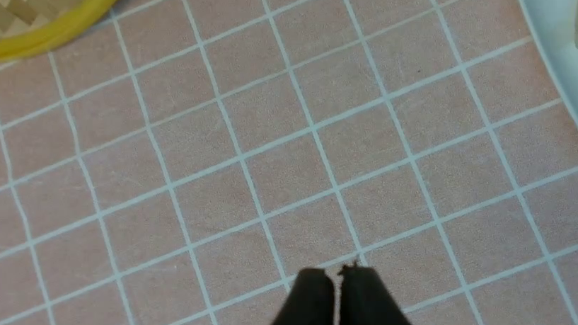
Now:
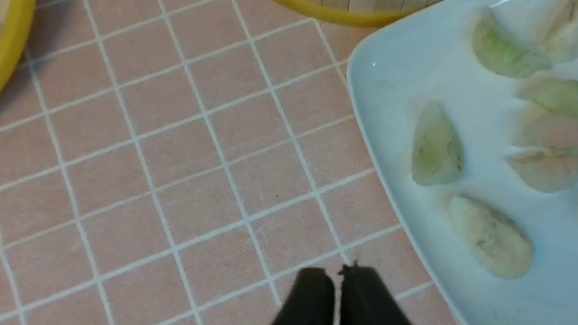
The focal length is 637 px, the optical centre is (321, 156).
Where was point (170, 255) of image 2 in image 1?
[310, 134]
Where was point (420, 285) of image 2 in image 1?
out of view
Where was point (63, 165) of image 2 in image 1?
[201, 44]
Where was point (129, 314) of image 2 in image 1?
[272, 190]
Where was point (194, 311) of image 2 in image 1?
[335, 189]
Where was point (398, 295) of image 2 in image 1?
[554, 176]
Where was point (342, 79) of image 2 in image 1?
out of view
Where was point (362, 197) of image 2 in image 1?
[514, 70]
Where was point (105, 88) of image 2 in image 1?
out of view
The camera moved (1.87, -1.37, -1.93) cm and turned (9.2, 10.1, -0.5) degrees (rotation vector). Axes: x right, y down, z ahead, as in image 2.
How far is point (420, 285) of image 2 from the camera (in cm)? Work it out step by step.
In image 1: out of view, so can't triangulate
Estimated depth ~ 39.1 cm
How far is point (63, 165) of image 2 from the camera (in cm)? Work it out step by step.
In image 1: (201, 44)
Lens distortion: small
Corrected for the turn = (201, 44) rotated by (-9.2, -10.1, 0.5) degrees = (83, 143)
Parallax in y = 143 - 165 = -22 px
Pixels from centre = 143 - 156 = -13 px
Depth = (focal length * move down - pixels from centre * move ahead) / parallax = (637 * (-1.37) - (-13) * (-1.93)) / (-22) = (-872.69 - 25.09) / (-22) = -897.78 / (-22) = 40.8 cm
